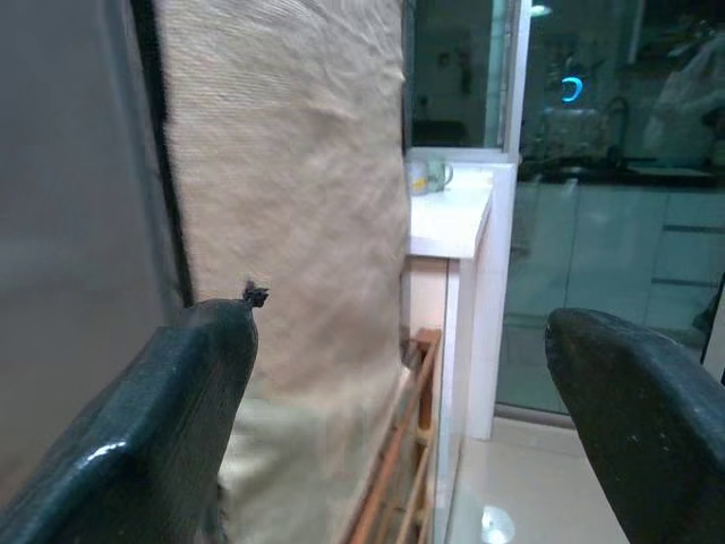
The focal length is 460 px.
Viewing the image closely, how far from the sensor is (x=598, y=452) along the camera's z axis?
83mm

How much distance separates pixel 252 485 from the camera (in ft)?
0.86

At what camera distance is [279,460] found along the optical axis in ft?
0.92

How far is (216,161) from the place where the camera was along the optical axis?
0.695 ft

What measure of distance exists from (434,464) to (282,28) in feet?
2.60

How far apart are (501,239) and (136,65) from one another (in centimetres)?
109.2

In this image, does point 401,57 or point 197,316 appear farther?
point 401,57

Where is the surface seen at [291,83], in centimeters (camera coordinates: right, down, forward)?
(-4.2, -10.7, 25.9)

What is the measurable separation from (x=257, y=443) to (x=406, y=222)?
35.1cm

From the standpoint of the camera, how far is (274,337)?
10.51 inches

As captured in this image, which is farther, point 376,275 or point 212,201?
point 376,275

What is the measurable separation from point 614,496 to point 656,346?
0.092 ft

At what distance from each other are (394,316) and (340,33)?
30.4cm

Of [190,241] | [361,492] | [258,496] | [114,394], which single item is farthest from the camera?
[361,492]

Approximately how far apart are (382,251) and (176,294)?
0.26 meters

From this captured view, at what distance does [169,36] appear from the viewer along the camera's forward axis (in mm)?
183

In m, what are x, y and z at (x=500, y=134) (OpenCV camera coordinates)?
(0.331, -0.340, 1.128)

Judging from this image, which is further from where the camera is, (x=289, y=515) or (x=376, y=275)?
(x=376, y=275)

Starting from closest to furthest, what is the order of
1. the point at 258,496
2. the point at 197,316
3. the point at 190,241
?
the point at 197,316
the point at 190,241
the point at 258,496

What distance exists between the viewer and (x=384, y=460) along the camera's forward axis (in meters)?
0.49

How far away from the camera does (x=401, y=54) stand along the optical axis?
1.479ft

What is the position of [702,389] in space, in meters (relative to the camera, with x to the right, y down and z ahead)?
(0.046, 0.016, 0.062)

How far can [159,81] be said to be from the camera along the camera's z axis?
18.2 cm
